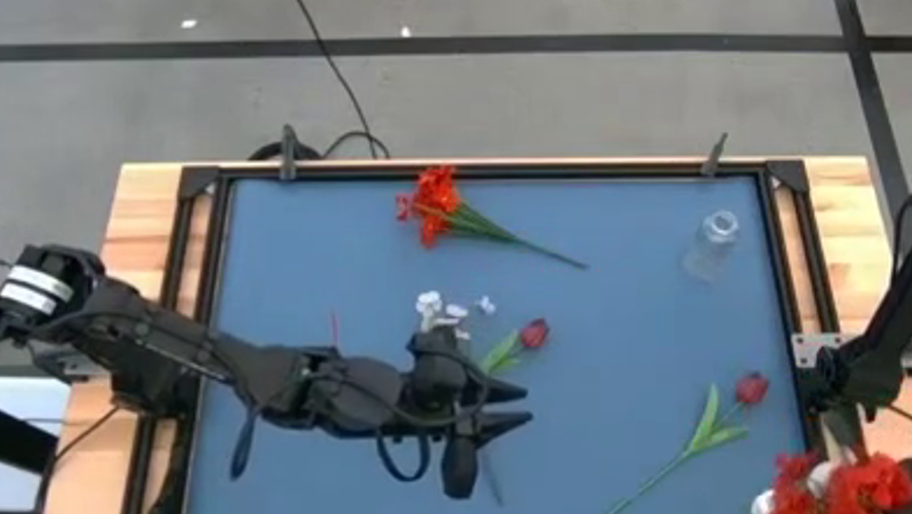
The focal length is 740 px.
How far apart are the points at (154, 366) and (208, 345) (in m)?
0.24
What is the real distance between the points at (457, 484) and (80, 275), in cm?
41.4
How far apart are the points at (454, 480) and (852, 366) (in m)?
0.52
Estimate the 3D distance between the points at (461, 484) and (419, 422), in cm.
7.7
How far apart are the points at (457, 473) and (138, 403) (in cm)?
44.8
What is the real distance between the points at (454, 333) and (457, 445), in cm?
14.0
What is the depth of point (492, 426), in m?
0.77
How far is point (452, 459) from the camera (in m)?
0.71
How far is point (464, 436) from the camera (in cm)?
72.2
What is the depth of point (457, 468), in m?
0.70
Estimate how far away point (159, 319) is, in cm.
67.7
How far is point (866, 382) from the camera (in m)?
0.89
